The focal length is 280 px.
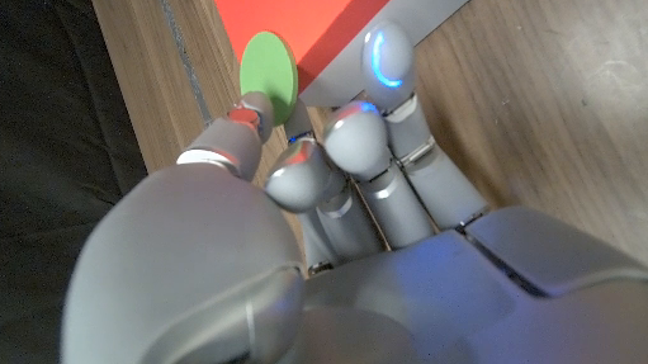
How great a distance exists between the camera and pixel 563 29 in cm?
13.2

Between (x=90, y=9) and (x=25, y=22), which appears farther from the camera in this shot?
(x=90, y=9)

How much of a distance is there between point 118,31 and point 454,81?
0.59m

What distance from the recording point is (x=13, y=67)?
471 millimetres

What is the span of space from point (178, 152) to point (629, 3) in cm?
47.7

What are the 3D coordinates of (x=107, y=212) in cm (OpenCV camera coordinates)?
(-36.8, 4.7, 48.8)

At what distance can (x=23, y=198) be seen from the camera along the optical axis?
429 mm

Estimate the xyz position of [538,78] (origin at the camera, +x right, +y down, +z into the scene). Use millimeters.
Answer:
(109, -49, 142)

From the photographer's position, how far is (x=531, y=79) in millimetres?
143

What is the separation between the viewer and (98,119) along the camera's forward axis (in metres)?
0.52

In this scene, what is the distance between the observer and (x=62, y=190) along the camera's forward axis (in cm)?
46.0

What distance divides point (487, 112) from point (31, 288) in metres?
0.59

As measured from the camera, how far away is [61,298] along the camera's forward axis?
0.42m

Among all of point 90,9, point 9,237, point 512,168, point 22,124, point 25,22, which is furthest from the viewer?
point 90,9

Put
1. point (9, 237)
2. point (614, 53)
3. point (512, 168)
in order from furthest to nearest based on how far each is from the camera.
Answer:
point (9, 237)
point (512, 168)
point (614, 53)

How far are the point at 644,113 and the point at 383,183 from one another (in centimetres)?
12.6

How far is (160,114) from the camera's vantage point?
45.4cm

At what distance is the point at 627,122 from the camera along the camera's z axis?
124 mm

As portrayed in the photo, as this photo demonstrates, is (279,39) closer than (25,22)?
Yes

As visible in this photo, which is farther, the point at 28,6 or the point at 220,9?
the point at 28,6

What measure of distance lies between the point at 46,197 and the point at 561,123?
2.061 feet

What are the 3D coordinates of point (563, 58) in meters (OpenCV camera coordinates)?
(0.116, -0.055, 0.134)

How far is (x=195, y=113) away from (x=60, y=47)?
0.36 m
